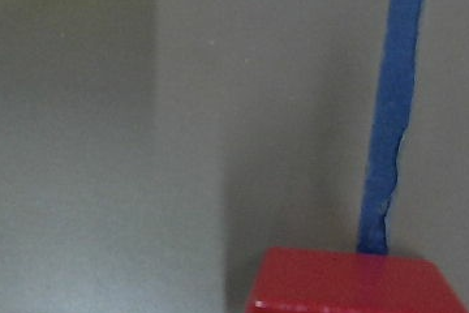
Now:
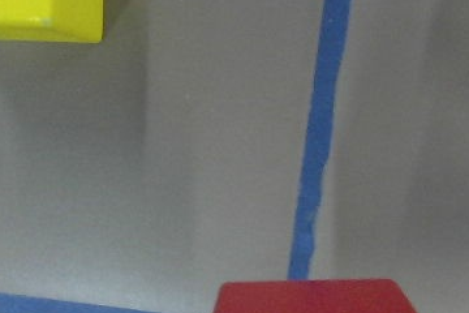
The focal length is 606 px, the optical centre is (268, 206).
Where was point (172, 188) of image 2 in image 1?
[193, 170]
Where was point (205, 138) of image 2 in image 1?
[237, 101]
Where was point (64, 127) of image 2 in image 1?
[45, 88]
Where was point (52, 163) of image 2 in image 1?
[30, 138]
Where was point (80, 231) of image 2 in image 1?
[69, 230]
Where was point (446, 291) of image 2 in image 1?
out of view
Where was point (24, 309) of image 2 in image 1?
out of view
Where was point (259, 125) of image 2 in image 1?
[313, 82]
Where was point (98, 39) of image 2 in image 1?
out of view
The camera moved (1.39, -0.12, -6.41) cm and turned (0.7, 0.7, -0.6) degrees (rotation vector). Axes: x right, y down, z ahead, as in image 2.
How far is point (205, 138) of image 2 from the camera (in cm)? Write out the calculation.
Match in image 1: (237, 101)
Lens distortion: small
Without the rotation = (237, 101) rotated by (-0.7, -0.7, 0.6) degrees = (231, 108)
Parallax in y = 108 - 138 = -30 px
Pixels from centre = 108 - 206 = -98 px
Depth = (focal length · move down - pixels from centre · move ahead) / parallax = (606 · (-0.12) - (-98) · (-6.41)) / (-30) = (-72.72 - 628.18) / (-30) = -700.9 / (-30) = 23.4 cm
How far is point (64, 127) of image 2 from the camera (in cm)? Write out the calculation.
Match in image 1: (45, 88)
Lens distortion: small
Without the rotation = (45, 88) rotated by (-0.7, -0.7, 0.6) degrees = (38, 93)
Parallax in y = 93 - 127 = -34 px
Pixels from centre = 93 - 206 = -113 px
Depth = (focal length · move down - pixels from centre · move ahead) / parallax = (606 · (-0.12) - (-113) · (-6.41)) / (-34) = (-72.72 - 724.33) / (-34) = -797.05 / (-34) = 23.4 cm
